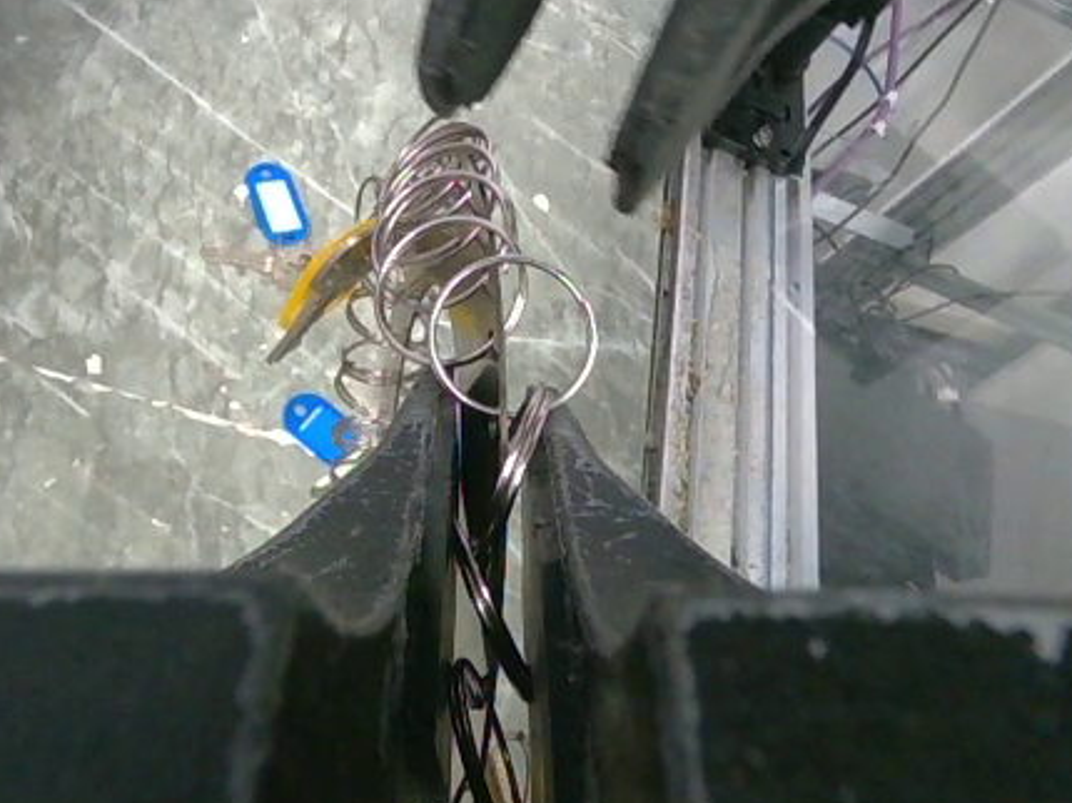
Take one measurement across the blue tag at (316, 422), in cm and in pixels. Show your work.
Real size ≈ 3.3 cm
Edge pixels: (292, 398), (345, 451)
Size in pixels = √((345 - 292)² + (451 - 398)²) = 75 px
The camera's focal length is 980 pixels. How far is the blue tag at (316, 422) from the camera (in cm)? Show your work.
Depth = focal length × real size / size in pixels = 980 × 3.3 / 75 = 43.1 cm
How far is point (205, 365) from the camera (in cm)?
42.6
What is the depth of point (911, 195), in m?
0.726
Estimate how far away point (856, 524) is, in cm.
51.4
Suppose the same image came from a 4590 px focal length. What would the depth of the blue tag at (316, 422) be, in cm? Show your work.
Depth = focal length × real size / size in pixels = 4590 × 3.3 / 75 = 202.0 cm
